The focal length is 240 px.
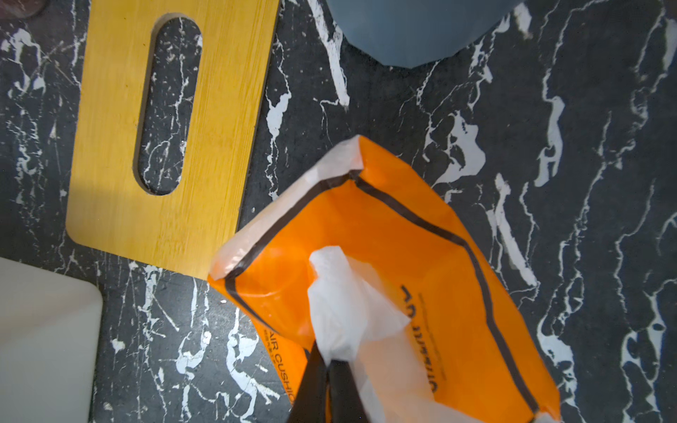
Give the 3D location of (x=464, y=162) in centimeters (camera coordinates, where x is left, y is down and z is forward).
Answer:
(-9.0, -3.2, 15.6)

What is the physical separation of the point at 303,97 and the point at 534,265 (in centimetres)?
18.8

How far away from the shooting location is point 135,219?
0.172 m

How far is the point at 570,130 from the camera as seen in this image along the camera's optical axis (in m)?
0.151

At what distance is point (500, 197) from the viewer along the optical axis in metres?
0.157

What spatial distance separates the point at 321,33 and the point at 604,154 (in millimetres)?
196

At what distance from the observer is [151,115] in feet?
0.554

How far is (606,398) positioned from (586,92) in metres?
0.193

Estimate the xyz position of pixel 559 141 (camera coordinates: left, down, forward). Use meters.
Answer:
(-0.148, -0.044, 0.152)

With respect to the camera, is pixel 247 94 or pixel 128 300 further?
pixel 128 300

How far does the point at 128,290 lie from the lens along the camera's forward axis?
0.593 feet

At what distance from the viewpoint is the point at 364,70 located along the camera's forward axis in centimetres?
15.5

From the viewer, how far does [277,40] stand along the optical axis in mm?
158

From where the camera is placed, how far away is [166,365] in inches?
7.20

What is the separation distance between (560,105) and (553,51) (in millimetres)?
31

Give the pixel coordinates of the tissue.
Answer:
(341, 311)
